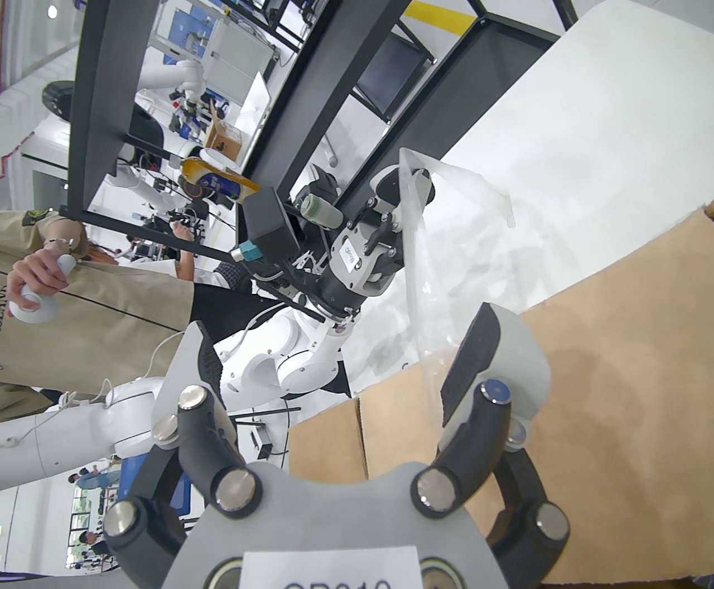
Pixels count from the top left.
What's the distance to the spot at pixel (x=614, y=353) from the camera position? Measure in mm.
110

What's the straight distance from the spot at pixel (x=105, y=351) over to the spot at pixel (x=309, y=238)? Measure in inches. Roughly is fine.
32

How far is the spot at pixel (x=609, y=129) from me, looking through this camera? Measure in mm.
259

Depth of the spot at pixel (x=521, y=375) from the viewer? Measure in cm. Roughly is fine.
8

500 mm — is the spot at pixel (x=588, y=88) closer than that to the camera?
Yes

